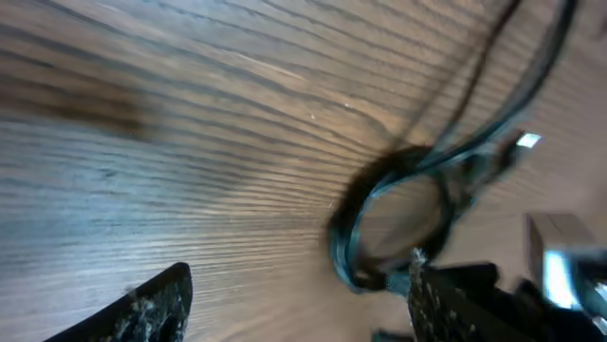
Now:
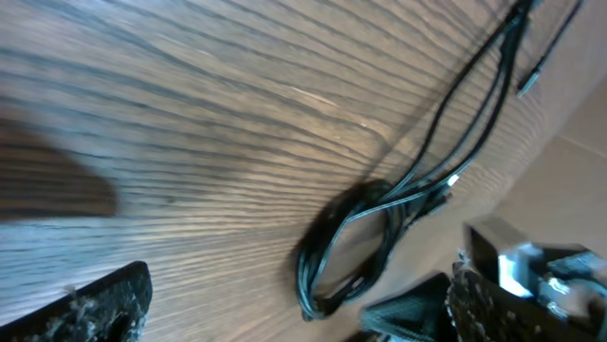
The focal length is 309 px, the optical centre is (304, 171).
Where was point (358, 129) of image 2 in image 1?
[341, 110]
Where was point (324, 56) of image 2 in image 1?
[274, 18]
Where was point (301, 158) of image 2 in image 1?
[268, 139]
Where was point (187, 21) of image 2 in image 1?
out of view
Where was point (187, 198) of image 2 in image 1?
[128, 174]
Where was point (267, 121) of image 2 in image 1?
[213, 92]
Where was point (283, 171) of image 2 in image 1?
[246, 153]
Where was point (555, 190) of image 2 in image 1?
out of view
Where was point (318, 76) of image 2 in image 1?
[270, 42]
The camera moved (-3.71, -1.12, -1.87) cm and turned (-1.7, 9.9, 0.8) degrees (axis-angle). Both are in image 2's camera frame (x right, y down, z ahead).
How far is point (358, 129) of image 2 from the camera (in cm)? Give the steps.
Match in image 1: (341, 110)
Lens distortion: small
With the camera's turn undone = (341, 110) rotated by (1.7, -9.9, -0.8) degrees = (287, 101)
Shift in x = 287 − 358 = -71 px
Pixels from centre = 287 − 304 = -17 px
Depth = (focal length × move right − pixels from centre × move ahead) ÷ shift = (309 × (-3.71) − (-17) × (-1.87)) ÷ (-71) = (-1146.39 − 31.79) ÷ (-71) = -1178.18 ÷ (-71) = 16.6 cm
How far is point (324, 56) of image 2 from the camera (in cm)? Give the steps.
Match in image 1: (274, 18)
Lens distortion: small
With the camera's turn undone = (274, 18) rotated by (1.7, -9.9, -0.8) degrees = (215, 2)
Shift in x = 215 − 324 = -109 px
Pixels from centre = 215 − 304 = -89 px
Depth = (focal length × move right − pixels from centre × move ahead) ÷ shift = (309 × (-3.71) − (-89) × (-1.87)) ÷ (-109) = (-1146.39 − 166.43) ÷ (-109) = -1312.82 ÷ (-109) = 12.0 cm
